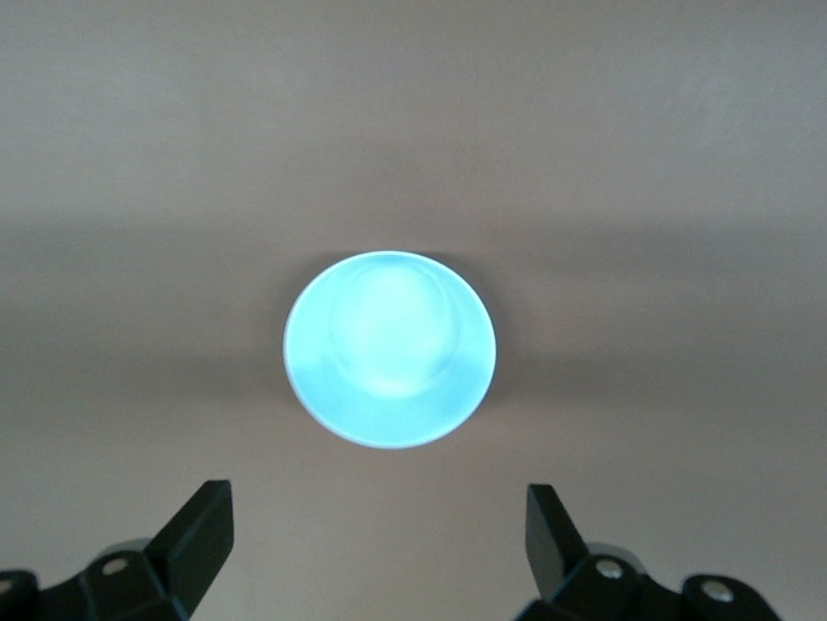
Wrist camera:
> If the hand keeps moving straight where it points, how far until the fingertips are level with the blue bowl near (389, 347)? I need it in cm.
16.5 cm
